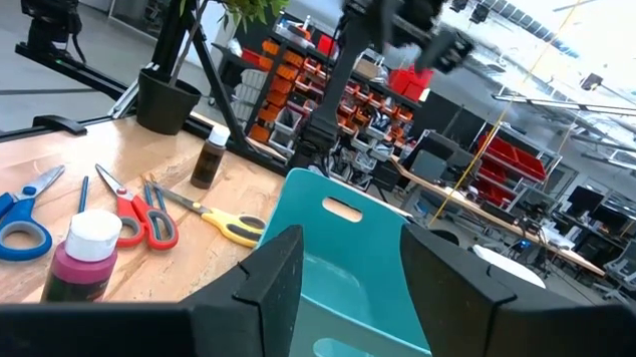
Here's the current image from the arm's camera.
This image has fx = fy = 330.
[request] Measure how far pixel x=373, y=109 and pixel x=556, y=52 are from each other. Use feet. Number only.
[reply] 11.3
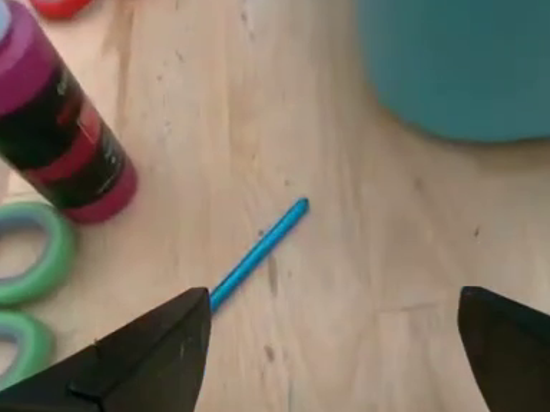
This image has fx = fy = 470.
[request] Measure how far pixel x=2, y=46 and pixel x=469, y=49 are from each other. Use feet. Number only.
[reply] 0.4
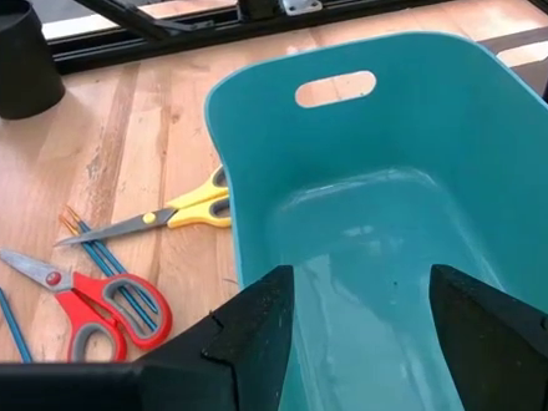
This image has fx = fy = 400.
[request] Measure how far pixel x=521, y=87 and pixel x=101, y=146 are from each other. Use feet. Number only.
[reply] 1.3
